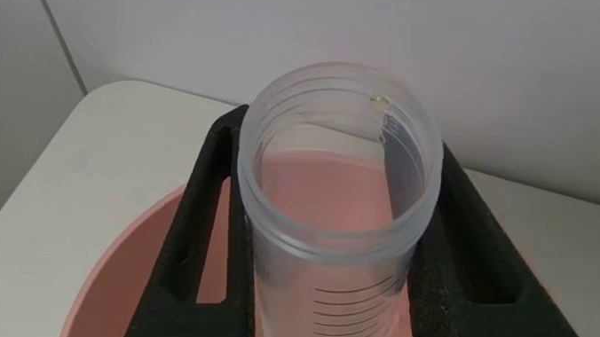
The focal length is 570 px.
what depth is the spot at pixel (73, 27) at
30.7 cm
Tell me the distance from the camera to the spot at pixel (179, 144).
30.6 cm
The spot at pixel (538, 35) is further than the spot at pixel (116, 244) by how much?
3.3 cm
